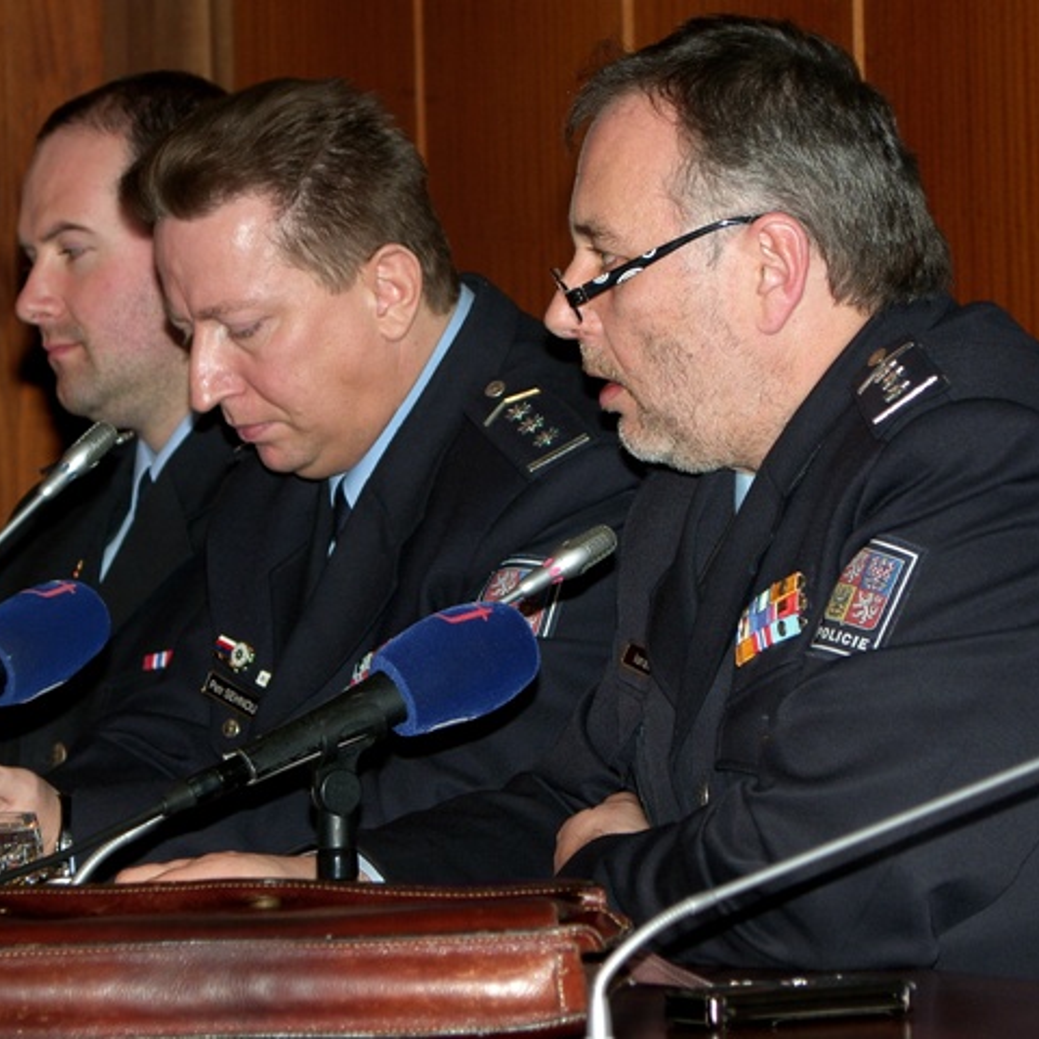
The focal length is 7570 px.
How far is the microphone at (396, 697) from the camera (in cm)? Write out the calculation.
Opposite edges: (77, 883), (485, 602)
Actual size parallel to the image plane ≈ 29.1 cm
Size in the image = √((485 − 77)² + (883 − 602)²) = 495 px
Depth = focal length × actual size / size in the image = 7570 × 29.1 / 495 = 445.0 cm
